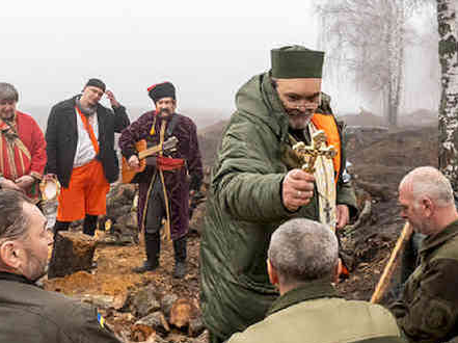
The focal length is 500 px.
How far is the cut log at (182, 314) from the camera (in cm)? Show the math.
Edge pixels: (181, 298), (181, 330)
Actual size ~ 31.2 cm
Size in pixels = 330 - 298 = 32 px
Distance from the camera = focal length * actual size / size in pixels = 500 * 31.2 / 32 = 487.5 cm
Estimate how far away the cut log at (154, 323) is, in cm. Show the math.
Edge pixels: (136, 320), (169, 331)
Actual size ~ 33.4 cm
Size in pixels = sqrt((169 - 136)**2 + (331 - 320)**2) = 35 px
Distance from the camera = focal length * actual size / size in pixels = 500 * 33.4 / 35 = 477.1 cm
